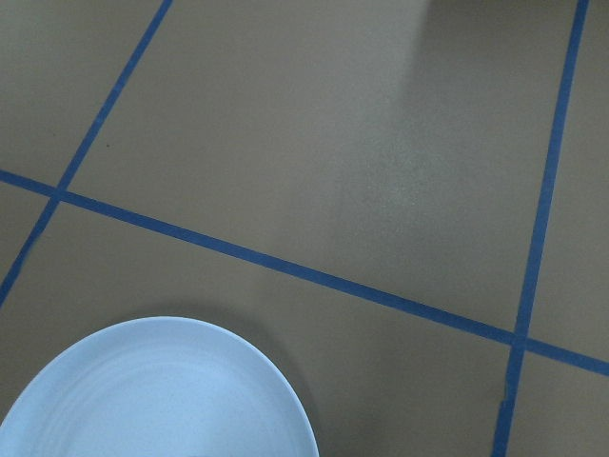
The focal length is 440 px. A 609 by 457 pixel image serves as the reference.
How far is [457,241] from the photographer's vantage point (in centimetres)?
35.9

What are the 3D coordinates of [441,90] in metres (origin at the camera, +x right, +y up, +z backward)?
(0.124, 0.125, -0.404)

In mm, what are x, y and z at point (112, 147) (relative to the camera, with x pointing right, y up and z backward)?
(-174, 72, -397)

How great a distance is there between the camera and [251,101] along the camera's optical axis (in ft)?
1.336

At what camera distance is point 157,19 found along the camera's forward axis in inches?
17.37

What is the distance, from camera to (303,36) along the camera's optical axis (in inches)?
16.87

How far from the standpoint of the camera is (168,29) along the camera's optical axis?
1.433ft

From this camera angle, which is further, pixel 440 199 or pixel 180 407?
pixel 440 199

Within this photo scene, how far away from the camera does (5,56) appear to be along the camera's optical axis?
433mm

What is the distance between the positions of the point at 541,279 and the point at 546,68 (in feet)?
0.662

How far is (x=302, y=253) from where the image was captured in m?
0.360

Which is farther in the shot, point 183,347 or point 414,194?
point 414,194

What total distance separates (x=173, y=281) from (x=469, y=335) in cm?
23.6

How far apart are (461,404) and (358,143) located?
0.225 m

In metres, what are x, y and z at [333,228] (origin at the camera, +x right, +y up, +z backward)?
(0.023, -0.002, -0.366)

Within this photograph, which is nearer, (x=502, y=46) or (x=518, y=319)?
(x=518, y=319)

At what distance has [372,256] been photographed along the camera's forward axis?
35.7cm

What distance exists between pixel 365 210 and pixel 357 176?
0.106 feet

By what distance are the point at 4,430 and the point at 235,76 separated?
0.338 metres

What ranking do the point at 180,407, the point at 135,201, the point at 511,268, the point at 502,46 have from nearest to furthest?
the point at 180,407 < the point at 511,268 < the point at 135,201 < the point at 502,46

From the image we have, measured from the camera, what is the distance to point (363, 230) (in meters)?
0.364

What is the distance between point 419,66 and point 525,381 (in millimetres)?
285

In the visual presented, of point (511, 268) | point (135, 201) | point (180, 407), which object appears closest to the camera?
point (180, 407)
